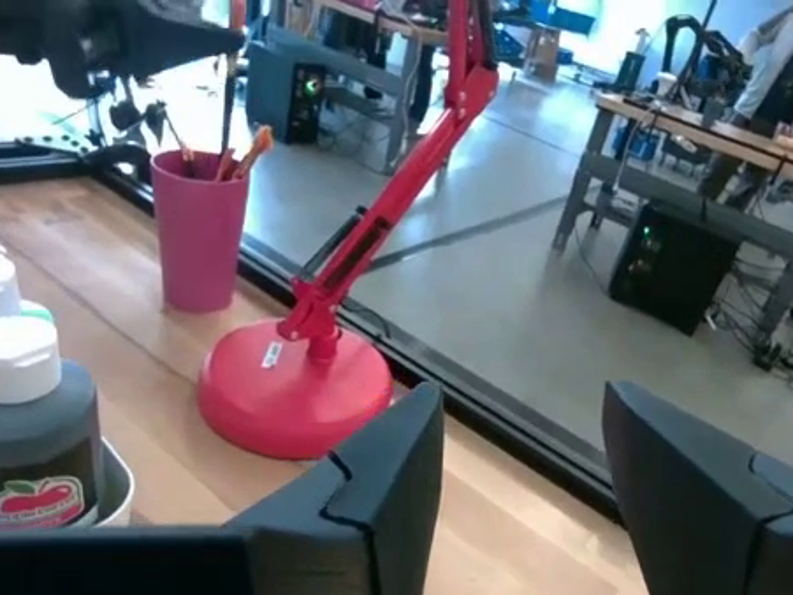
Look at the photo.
Query: What's the distance from my viewpoint to the red cup?
Result: Close to 0.460 m.
Query: so is the red cup left of the tool tip or what
Return a boolean.
Result: True
